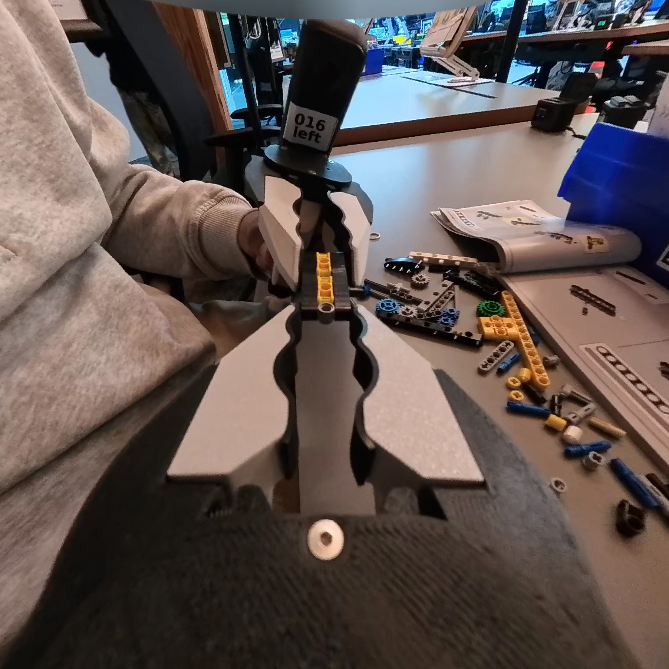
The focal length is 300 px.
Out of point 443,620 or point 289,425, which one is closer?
point 443,620

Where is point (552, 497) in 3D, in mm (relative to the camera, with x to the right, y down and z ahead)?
(44, 32, 61)

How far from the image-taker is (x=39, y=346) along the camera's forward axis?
16.1cm

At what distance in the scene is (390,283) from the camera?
0.974 feet

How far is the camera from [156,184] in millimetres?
348

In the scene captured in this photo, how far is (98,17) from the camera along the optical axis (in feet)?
1.540

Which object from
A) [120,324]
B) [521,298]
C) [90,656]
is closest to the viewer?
[90,656]

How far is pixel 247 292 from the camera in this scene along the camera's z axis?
99.2 cm

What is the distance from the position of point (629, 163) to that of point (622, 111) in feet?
1.480

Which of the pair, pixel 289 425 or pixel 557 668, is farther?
pixel 289 425

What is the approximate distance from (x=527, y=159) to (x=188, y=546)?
70.5cm

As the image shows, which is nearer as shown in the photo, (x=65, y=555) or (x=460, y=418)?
(x=65, y=555)

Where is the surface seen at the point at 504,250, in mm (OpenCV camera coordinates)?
(153, -76, 272)

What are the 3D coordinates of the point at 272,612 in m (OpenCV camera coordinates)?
(-0.009, 0.039, 0.042)

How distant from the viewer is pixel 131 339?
7.85 inches

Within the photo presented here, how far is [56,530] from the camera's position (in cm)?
14.8

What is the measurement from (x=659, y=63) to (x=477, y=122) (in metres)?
1.974

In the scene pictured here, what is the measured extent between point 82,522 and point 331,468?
0.457ft

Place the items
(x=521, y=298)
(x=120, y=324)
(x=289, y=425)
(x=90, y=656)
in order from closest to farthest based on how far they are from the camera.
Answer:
(x=90, y=656), (x=289, y=425), (x=120, y=324), (x=521, y=298)

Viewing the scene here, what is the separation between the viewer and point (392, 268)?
0.322 m

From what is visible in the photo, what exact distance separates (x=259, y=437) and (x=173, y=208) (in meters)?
0.347

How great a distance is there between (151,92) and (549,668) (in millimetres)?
1211

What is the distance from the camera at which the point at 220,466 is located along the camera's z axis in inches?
2.54
